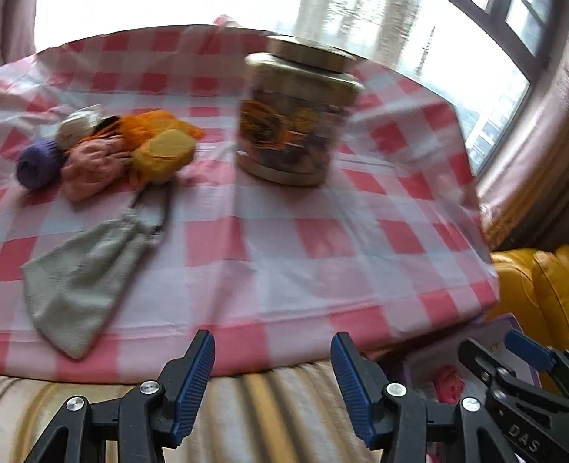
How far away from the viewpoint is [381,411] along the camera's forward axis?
0.205 feet

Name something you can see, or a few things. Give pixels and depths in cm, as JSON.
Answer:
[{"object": "grey drawstring pouch", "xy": [76, 280], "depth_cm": 15.8}, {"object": "striped cushion", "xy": [233, 437], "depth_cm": 10.6}]

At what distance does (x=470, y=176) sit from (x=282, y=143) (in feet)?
1.052

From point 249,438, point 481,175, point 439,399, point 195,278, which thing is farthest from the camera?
point 481,175

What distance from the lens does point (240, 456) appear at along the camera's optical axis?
96 mm

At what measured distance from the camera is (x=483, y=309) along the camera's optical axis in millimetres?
270

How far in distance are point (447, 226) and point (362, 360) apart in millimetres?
360

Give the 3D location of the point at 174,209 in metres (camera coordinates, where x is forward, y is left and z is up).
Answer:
(0.252, 0.109, 0.024)

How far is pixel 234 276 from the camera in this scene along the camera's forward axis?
0.699ft

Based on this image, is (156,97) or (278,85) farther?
(156,97)

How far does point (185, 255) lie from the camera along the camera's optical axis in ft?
0.711

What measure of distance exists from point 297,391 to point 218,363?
5.7 cm

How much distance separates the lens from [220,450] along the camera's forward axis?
0.319ft

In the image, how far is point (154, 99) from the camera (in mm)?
447

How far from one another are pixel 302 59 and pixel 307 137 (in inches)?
3.39

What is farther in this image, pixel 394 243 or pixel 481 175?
pixel 481 175

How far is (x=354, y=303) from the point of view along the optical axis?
0.223 meters

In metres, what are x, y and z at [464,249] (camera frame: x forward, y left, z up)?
(0.334, -0.269, -0.018)
